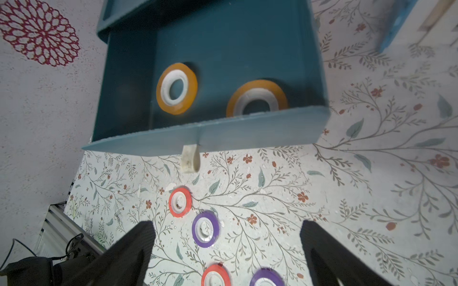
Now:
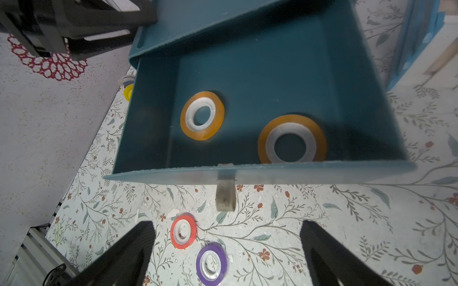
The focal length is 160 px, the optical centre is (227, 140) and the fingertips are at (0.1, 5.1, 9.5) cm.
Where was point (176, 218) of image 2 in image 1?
[173, 191]
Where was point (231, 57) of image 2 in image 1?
[206, 25]
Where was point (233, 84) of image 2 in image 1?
[207, 53]
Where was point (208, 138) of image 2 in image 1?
[184, 112]
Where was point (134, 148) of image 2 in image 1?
[114, 123]
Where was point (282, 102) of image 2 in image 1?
[253, 69]
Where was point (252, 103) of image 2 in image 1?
[225, 71]
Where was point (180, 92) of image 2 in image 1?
[158, 66]
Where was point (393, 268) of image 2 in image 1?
[369, 226]
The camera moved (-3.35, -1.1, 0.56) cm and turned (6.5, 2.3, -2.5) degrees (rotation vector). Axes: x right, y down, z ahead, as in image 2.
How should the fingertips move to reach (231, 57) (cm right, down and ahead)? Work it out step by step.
Match in image 1: (206, 25)
Lens distortion: small
Without the rotation = (206, 25) rotated by (-6.5, -2.3, 2.5) degrees = (205, 49)
Parallax in x = 205 - 231 = -26 px
Pixels from centre = 205 - 227 = -22 px
Depth = (focal length × move right - pixels from centre × move ahead) / parallax = (160 × (-3.35) - (-22) × 0.56) / (-26) = (-536 - (-12.32)) / (-26) = -523.68 / (-26) = 20.1 cm
Right of the camera ≈ 0.6 cm
Down from the camera ≈ -9.7 cm
Offset = (right, down, depth) - fingertips = (0.6, -9.7, 20.1) - (0.1, 5.1, 9.5) = (0.5, -14.8, 10.6) cm
Between the fingers? no
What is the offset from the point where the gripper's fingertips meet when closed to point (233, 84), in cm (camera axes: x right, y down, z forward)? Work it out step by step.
Match in image 1: (207, 53)
Lens distortion: small
Without the rotation = (207, 53) rotated by (-6.5, -2.3, 2.5) degrees = (205, 74)
Parallax in x = 205 - 233 = -28 px
Pixels from centre = 205 - 227 = -22 px
Depth = (focal length × move right - pixels from centre × move ahead) / parallax = (160 × (-3.35) - (-22) × 0.56) / (-28) = (-536 - (-12.32)) / (-28) = -523.68 / (-28) = 18.7 cm
Right of the camera ≈ 0.7 cm
Down from the camera ≈ -6.1 cm
Offset = (right, down, depth) - fingertips = (0.7, -6.1, 18.7) - (0.1, 5.1, 9.5) = (0.6, -11.2, 9.2) cm
Between the fingers? no
